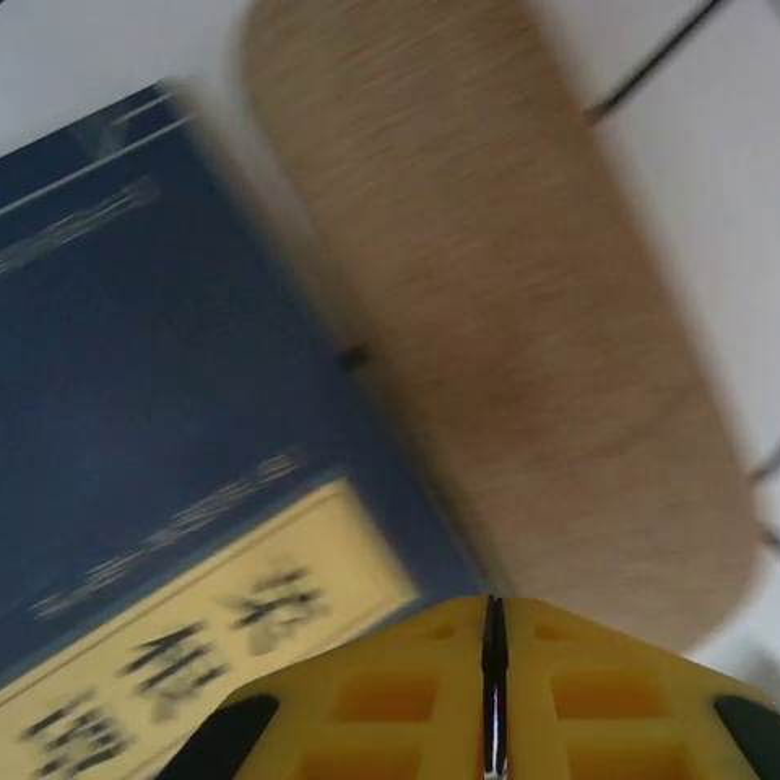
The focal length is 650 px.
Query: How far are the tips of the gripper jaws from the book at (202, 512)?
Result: 7.2 cm
